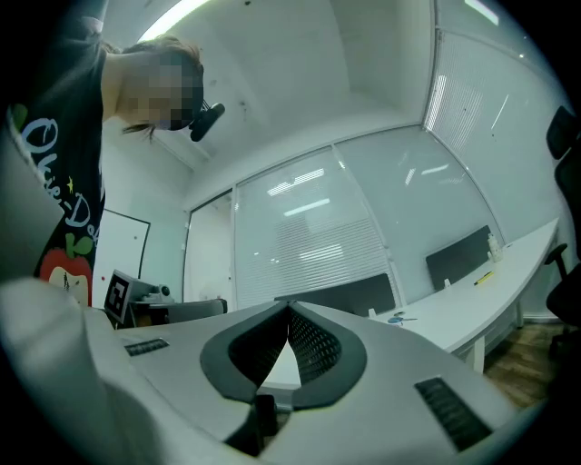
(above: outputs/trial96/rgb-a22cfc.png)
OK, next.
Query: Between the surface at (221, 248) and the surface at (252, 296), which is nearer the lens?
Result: Should be the surface at (252, 296).
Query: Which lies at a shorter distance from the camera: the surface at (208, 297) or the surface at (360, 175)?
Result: That would be the surface at (360, 175).
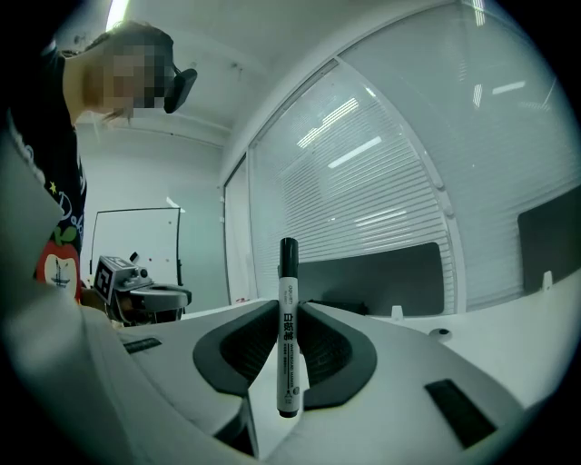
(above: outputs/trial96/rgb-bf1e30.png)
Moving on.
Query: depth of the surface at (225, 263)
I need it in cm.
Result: Approximately 181 centimeters.
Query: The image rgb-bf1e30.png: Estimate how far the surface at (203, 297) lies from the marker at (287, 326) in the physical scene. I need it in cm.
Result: It's about 199 centimeters.
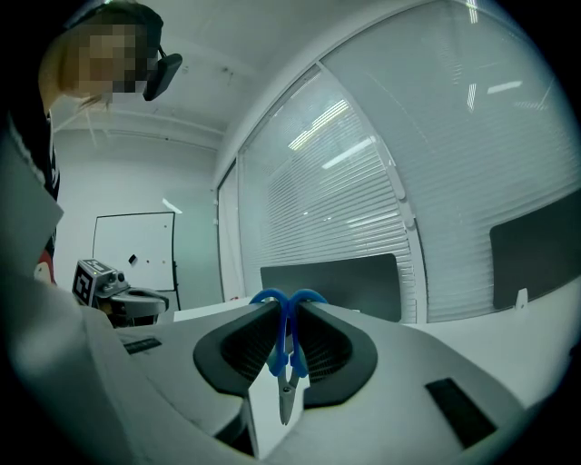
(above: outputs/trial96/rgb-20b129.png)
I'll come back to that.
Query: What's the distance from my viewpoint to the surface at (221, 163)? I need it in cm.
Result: About 187 centimeters.
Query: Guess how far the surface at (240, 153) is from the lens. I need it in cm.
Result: About 143 centimeters from the camera.
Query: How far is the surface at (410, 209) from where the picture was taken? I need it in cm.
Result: 35 centimeters from the camera.
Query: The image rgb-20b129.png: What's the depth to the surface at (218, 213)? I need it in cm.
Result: The depth is 204 centimeters.
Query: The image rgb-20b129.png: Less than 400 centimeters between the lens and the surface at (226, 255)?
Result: yes
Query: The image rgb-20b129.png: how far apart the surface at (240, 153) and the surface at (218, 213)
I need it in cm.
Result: Approximately 104 centimeters.
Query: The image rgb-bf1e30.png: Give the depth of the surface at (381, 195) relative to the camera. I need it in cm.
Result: Somewhere near 47 centimeters.
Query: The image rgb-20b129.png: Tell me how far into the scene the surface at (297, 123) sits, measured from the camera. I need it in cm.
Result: Somewhere near 77 centimeters.
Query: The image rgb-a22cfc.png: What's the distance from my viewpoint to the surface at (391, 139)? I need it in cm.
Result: Approximately 110 centimeters.
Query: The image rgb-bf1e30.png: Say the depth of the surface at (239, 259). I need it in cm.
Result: 161 centimeters from the camera.
